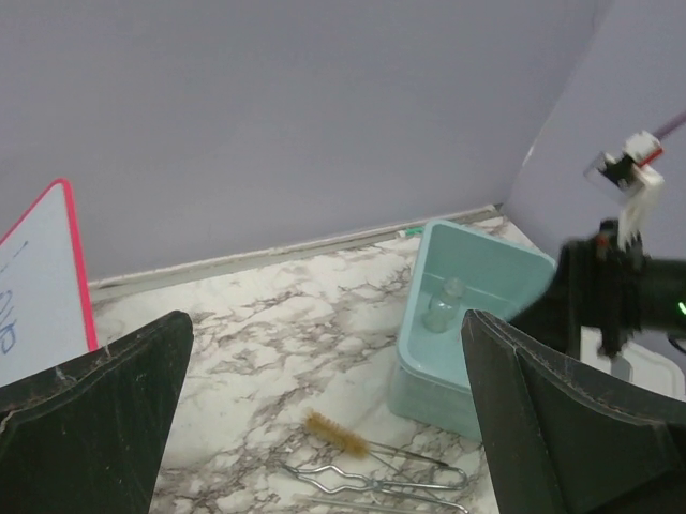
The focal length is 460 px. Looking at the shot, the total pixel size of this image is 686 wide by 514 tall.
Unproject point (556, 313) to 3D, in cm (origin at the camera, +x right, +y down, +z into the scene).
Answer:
(16.6, 4.4, 35.6)

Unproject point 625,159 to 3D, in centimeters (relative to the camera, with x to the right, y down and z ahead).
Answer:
(20.8, -7.2, 33.7)

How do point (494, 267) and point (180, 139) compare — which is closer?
point (180, 139)

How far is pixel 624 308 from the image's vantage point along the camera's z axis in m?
0.336

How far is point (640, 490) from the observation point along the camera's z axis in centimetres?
6.1

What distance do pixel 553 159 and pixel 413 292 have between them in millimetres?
536

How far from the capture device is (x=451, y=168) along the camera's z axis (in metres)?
0.895

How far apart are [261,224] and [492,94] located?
1.498ft

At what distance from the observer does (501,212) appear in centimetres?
107.9

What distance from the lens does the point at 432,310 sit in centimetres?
73.1

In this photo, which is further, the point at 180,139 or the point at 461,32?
the point at 461,32

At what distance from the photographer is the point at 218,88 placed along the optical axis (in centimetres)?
57.0

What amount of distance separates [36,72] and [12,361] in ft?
0.942

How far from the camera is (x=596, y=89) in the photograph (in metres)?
0.826

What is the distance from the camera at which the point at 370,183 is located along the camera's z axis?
32.24 inches

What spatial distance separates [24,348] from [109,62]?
30.2 centimetres

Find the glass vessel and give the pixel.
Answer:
(442, 305)

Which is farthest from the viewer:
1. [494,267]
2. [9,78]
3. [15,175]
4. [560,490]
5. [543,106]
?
[543,106]
